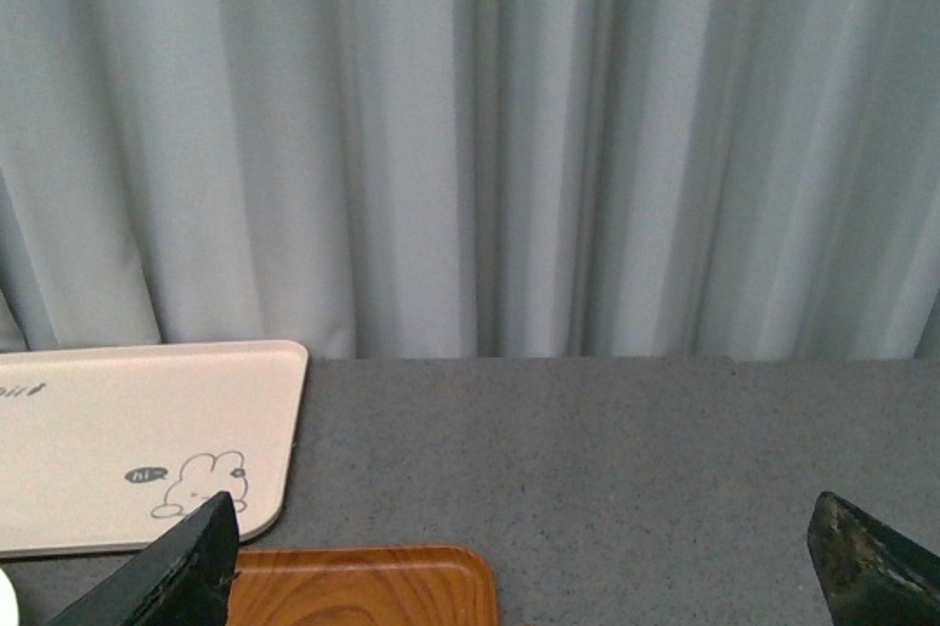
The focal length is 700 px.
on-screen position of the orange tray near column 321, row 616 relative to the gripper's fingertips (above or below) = Below.
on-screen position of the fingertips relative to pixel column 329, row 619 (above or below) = Above.
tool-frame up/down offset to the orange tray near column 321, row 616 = Down 283 mm.
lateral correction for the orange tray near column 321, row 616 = Left.
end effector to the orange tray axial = 211 mm.
